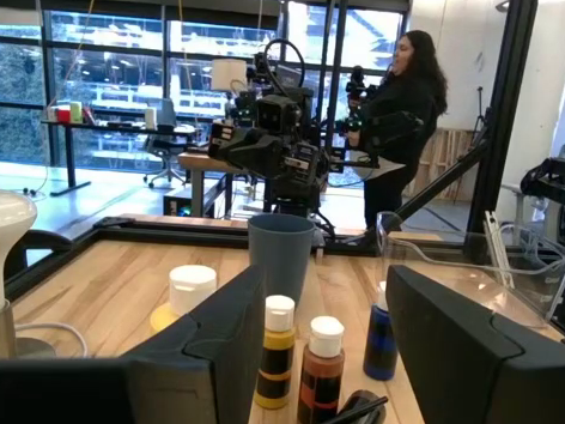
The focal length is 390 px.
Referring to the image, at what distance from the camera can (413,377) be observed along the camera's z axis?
87 mm

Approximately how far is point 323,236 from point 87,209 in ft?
11.092

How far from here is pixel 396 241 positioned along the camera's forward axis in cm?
73.3

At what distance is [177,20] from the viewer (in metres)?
4.299

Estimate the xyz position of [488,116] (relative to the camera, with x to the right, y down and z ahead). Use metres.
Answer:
(0.378, -0.174, 0.697)

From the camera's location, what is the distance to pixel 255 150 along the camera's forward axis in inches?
20.52

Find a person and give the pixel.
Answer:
(405, 106)

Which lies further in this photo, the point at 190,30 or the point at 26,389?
the point at 190,30

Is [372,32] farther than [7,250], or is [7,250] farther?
[372,32]

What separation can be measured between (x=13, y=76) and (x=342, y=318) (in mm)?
5241

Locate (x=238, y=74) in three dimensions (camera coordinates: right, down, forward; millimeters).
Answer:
(-312, -983, 2800)

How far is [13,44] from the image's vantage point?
14.227 feet

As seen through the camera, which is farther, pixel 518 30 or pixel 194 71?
pixel 194 71

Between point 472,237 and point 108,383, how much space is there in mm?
809

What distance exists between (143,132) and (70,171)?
1017mm

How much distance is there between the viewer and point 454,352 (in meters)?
0.069

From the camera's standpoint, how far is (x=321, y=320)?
313 millimetres

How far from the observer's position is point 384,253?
0.713 metres
